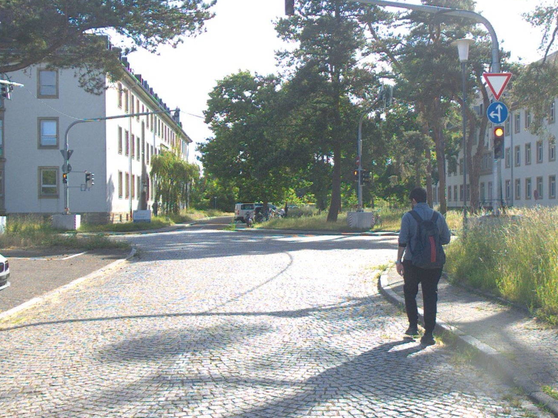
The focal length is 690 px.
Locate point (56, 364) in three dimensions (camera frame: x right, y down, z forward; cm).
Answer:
(-222, 148, 700)

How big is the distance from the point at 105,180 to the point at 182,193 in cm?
1916

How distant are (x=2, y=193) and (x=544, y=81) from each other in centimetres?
4115

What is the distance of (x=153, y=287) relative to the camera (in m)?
13.7

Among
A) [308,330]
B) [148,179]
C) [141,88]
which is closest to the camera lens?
[308,330]

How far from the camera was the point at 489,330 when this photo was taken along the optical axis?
797cm

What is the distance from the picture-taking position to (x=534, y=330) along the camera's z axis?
7955mm

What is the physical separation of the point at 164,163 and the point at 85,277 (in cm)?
5455

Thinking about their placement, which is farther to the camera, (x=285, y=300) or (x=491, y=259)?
(x=491, y=259)

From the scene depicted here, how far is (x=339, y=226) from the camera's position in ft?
135

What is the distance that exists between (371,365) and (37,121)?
48.8 metres

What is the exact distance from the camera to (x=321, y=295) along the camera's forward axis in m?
12.3

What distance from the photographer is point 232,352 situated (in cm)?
738

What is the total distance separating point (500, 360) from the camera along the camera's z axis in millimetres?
6626

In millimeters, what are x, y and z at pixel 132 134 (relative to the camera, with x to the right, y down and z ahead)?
(-13093, -6342, 62538)

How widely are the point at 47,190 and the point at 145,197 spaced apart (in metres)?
16.3

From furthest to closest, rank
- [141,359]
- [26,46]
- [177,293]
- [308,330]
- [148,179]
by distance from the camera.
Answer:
[148,179] > [26,46] > [177,293] > [308,330] > [141,359]

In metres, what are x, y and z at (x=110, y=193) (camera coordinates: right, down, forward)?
(-12.68, -1.07, 52.43)

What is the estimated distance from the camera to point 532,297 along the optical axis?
373 inches

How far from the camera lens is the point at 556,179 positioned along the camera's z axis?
66.1 m

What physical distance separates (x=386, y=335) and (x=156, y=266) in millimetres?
11181

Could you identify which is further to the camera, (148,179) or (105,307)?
(148,179)

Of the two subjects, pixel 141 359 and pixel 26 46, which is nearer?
pixel 141 359
